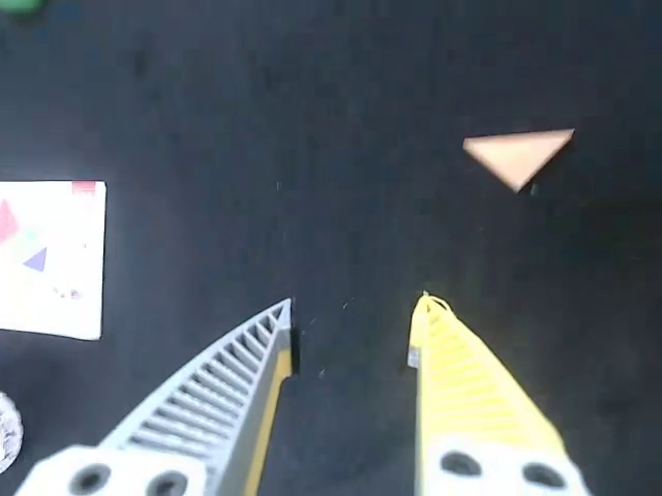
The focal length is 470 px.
distance between the tan triangle at (517,152) and pixel (103,150): 0.247 meters
depth at the white card at (52,259): 0.314 meters
pixel (153,343) distance from lens: 0.294 meters
the tan triangle at (517,152) vs pixel (64,291) closest: The tan triangle at (517,152)
